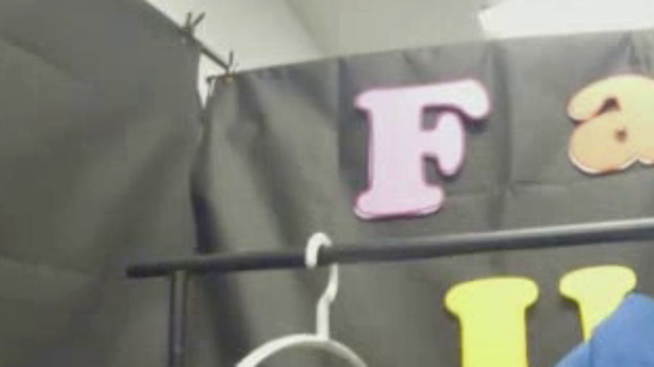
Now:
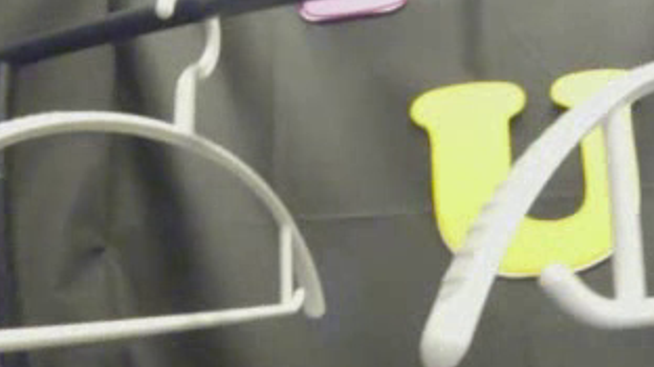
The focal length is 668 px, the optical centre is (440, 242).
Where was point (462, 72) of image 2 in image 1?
[488, 264]
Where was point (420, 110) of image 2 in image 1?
[453, 299]
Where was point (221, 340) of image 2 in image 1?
out of view
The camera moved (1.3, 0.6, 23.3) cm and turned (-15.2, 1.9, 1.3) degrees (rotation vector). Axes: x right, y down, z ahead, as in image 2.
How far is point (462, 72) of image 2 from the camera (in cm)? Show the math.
Same point in image 1: (488, 264)
Lens distortion: too large to triangulate
Depth by eye ≈ 93.6 cm
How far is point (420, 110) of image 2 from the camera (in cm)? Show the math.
Same point in image 1: (453, 299)
Lens distortion: too large to triangulate
Depth by eye ≈ 94.9 cm
